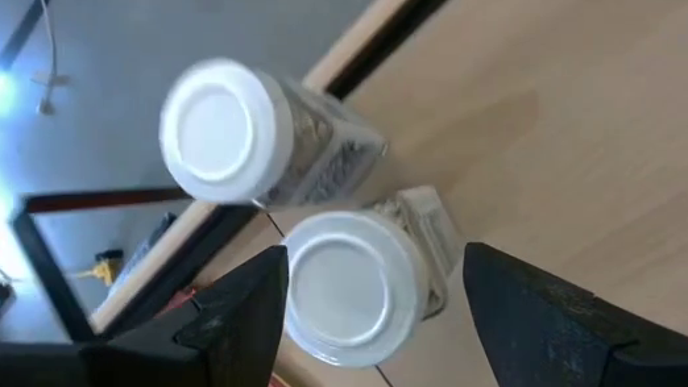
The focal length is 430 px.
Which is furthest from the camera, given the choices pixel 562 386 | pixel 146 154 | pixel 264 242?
pixel 146 154

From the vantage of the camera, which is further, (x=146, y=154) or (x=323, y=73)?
(x=146, y=154)

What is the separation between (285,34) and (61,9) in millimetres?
931

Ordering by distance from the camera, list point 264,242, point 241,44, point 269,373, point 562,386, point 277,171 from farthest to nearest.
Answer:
point 241,44 → point 264,242 → point 277,171 → point 269,373 → point 562,386

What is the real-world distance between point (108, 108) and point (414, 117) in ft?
4.781

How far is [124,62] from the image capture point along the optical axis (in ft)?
4.467

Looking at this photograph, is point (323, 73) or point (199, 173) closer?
point (199, 173)

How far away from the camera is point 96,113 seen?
4.642 ft

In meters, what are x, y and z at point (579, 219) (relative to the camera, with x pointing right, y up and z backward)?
(0.104, -0.011, -0.191)

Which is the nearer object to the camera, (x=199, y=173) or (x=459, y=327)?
(x=199, y=173)

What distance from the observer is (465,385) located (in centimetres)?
21.2

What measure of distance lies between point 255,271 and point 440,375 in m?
0.164

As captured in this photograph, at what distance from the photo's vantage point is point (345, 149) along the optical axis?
0.559 feet

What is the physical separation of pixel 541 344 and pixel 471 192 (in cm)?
13.8

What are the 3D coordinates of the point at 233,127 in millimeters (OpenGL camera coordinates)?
(-33, 20, -127)

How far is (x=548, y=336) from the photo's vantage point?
0.235ft

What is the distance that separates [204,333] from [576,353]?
0.056 meters

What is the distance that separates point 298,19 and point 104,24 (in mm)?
735

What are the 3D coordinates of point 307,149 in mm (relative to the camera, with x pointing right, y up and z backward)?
(-12, 15, -141)

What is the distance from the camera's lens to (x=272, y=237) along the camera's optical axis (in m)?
0.300

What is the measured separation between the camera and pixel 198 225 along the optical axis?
0.980 ft

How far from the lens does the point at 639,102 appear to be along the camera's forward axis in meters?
0.181

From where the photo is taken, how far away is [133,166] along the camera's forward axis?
1362mm
